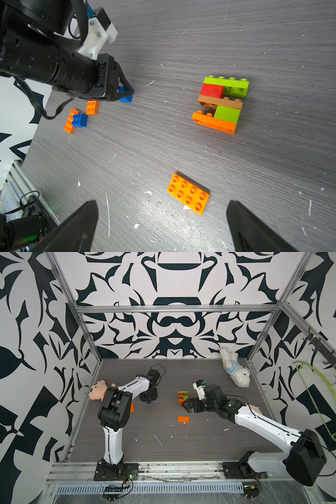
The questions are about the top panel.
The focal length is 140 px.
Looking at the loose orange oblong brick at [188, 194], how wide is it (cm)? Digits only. 3.4
